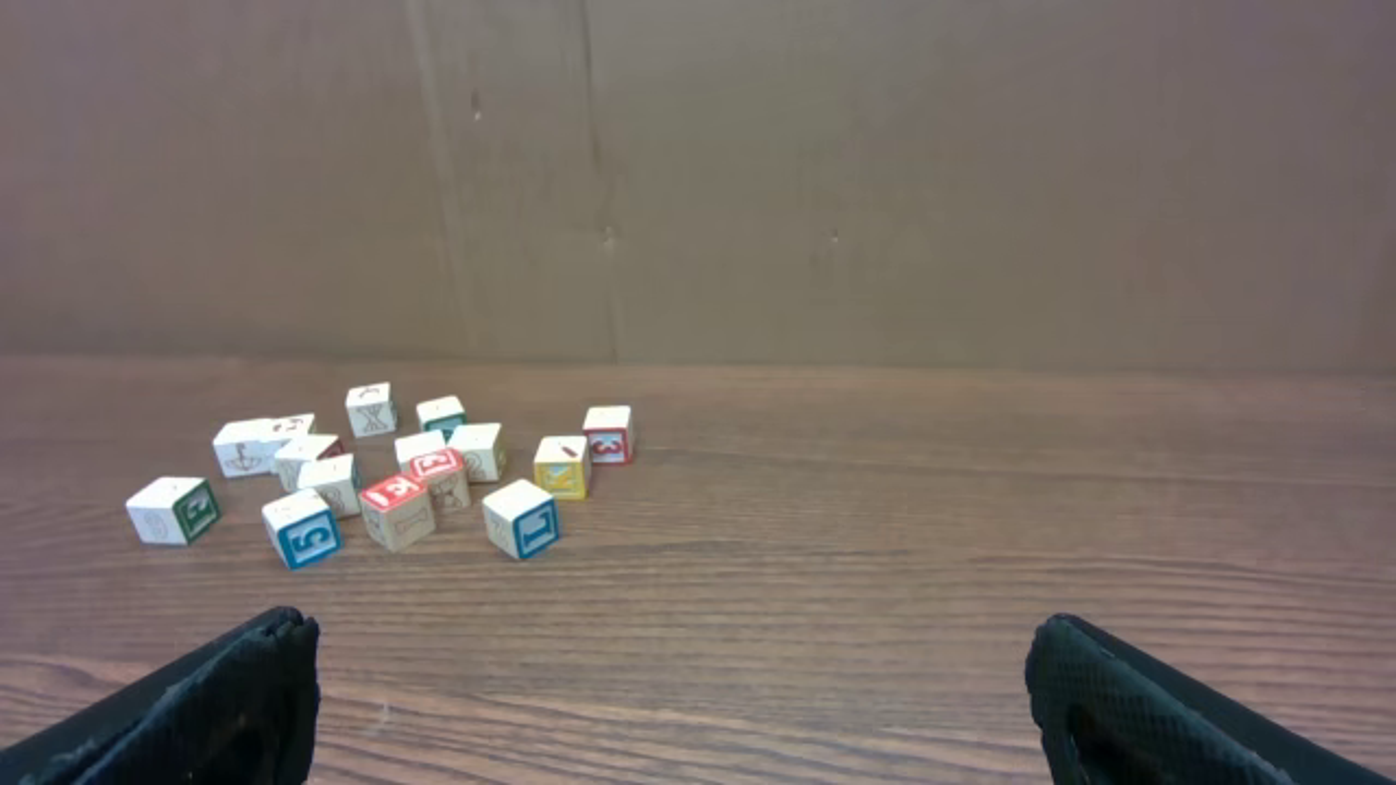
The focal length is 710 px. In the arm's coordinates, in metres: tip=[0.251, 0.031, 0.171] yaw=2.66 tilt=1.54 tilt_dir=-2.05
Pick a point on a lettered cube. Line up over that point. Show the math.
Lettered cube: at (563, 456)
Where the gripper would land: below the picture
Gap right in the picture: about -0.091 m
Gap up in the picture: about 0.309 m
Picture right, in the arm's axes = (cos(yaw), sin(yaw)) = (cos(2.66), sin(2.66)) = (-0.886, 0.463)
Picture up, in the arm's axes = (-sin(yaw), cos(yaw)) = (-0.463, -0.886)
Move = gap right * picture right + gap up * picture up = -0.091 * (-0.886, 0.463) + 0.309 * (-0.463, -0.886) = (-0.062, -0.316) m
Target = tip + move = (0.251, 0.031) + (-0.062, -0.316) = (0.189, -0.285) m
Length of the move = sqrt((-0.062)^2 + (-0.316)^2) = 0.322 m
Lined up before the move (within 0.02 m)? 0.322 >= 0.02, so no
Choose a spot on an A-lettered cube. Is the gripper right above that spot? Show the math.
A-lettered cube: at (302, 530)
Where the gripper would land: below the picture
Gap right in the picture: about -0.234 m
Gap up in the picture: about 0.253 m
Picture right, in the arm's axes = (cos(yaw), sin(yaw)) = (cos(2.66), sin(2.66)) = (-0.886, 0.463)
Picture up, in the arm's axes = (-sin(yaw), cos(yaw)) = (-0.463, -0.886)
Move = gap right * picture right + gap up * picture up = -0.234 * (-0.886, 0.463) + 0.253 * (-0.463, -0.886) = (0.090, -0.333) m
Target = tip + move = (0.251, 0.031) + (0.090, -0.333) = (0.341, -0.302) m
Length of the move = sqrt(0.090^2 + (-0.333)^2) = 0.345 m
Lined up (within 0.02 m)? 0.345 >= 0.02, so no
